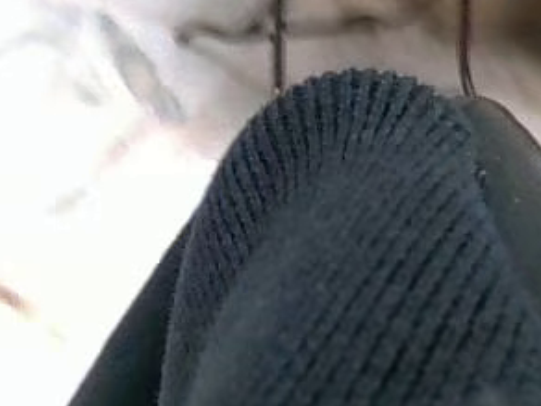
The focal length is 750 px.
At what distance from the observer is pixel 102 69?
1508 millimetres

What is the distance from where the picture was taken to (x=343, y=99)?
0.07 m

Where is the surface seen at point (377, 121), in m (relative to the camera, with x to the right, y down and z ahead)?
(0.009, -0.007, 0.063)

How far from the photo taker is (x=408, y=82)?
0.215 feet

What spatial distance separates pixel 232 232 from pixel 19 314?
3.464 feet

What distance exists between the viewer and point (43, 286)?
1.10 m

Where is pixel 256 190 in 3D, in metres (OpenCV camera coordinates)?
(-0.001, -0.001, 0.068)

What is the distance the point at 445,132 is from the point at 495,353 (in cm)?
2.0

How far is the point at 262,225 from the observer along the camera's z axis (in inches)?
2.66

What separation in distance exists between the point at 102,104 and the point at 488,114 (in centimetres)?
139.4

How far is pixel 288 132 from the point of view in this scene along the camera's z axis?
67 millimetres

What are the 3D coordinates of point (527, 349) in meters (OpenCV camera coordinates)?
(0.023, 0.013, 0.065)

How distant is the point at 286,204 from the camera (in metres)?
0.07

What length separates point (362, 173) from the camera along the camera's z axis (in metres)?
0.06

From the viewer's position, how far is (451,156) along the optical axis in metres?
0.06

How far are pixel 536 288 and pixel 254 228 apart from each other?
2.8cm
